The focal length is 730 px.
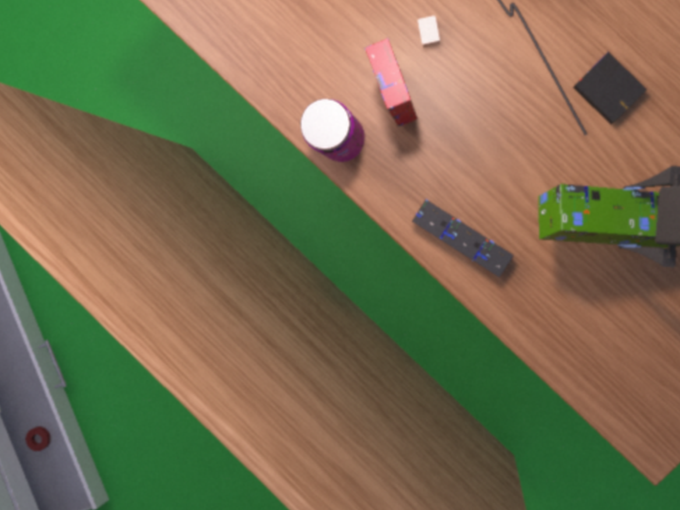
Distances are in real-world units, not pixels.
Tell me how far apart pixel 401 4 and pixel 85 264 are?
2.155ft

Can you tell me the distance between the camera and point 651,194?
1.011 meters

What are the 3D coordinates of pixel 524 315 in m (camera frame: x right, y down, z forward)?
(0.303, 0.098, 1.181)

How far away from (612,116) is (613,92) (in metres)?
0.037

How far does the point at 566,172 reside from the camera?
1.165 m

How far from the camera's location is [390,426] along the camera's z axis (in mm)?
1329

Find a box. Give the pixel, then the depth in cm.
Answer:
[462, 238], 115.8 cm

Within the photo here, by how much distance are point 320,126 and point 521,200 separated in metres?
0.352

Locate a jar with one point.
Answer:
(333, 130)

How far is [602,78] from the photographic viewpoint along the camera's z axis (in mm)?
1128

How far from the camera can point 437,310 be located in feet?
6.640

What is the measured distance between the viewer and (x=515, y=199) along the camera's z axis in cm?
118.0

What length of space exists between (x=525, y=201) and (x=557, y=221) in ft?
0.643

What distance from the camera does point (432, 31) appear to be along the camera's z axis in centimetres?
117.4

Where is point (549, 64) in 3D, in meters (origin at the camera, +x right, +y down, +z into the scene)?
(0.336, -0.303, 1.163)

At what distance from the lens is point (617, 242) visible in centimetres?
104.5
